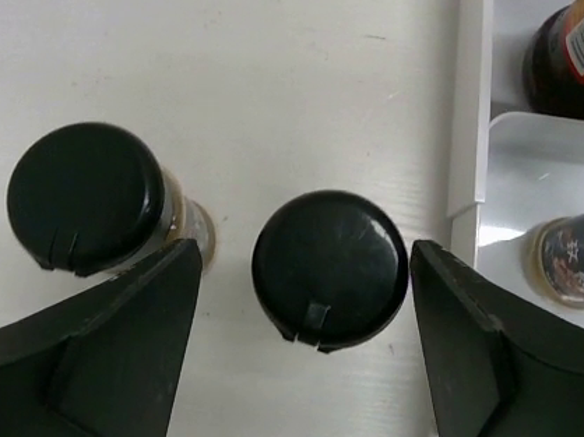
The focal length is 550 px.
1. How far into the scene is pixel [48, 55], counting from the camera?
about 26.4 cm
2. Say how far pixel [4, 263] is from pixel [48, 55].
about 10.0 cm
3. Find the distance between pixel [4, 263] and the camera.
about 24.8 cm
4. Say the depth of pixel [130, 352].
about 10.5 cm
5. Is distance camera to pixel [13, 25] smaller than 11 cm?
nope
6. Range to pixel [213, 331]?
about 24.1 cm
